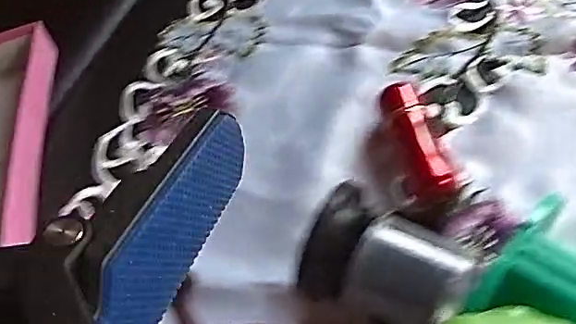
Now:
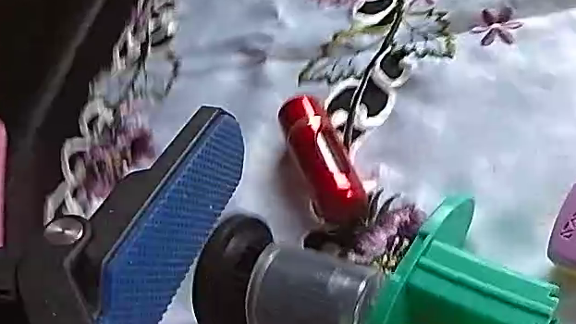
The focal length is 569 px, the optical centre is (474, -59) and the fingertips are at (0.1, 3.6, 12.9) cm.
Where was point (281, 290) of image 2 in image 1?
[386, 258]
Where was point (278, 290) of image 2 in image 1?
[383, 258]
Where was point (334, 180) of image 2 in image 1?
[429, 167]
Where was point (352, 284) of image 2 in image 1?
[456, 262]
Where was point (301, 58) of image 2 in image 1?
[396, 49]
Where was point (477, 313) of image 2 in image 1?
[571, 299]
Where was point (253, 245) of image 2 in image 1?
[365, 213]
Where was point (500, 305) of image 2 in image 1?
out of view
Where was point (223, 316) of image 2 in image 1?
[322, 277]
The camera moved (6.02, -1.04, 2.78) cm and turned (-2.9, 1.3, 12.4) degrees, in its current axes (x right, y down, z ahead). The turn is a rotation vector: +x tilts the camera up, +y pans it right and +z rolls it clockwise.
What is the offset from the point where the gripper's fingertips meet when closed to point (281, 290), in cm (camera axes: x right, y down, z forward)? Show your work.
Match in image 1: (386, 258)
Lens distortion: too large to triangulate
Estimated depth ≈ 17.1 cm
Right of the camera ≈ -7.1 cm
Down from the camera ≈ 12.8 cm
Offset = (right, down, depth) - fingertips = (-7.1, 12.8, 17.1) - (0.1, 3.6, 12.9) = (-7.2, 9.2, 4.2) cm
Between the fingers? no
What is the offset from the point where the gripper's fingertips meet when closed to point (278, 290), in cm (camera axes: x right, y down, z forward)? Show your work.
Match in image 1: (383, 258)
Lens distortion: too large to triangulate
Estimated depth ≈ 17.1 cm
Right of the camera ≈ -7.2 cm
Down from the camera ≈ 12.8 cm
Offset = (right, down, depth) - fingertips = (-7.2, 12.8, 17.1) - (0.1, 3.6, 12.9) = (-7.3, 9.2, 4.2) cm
Between the fingers? no
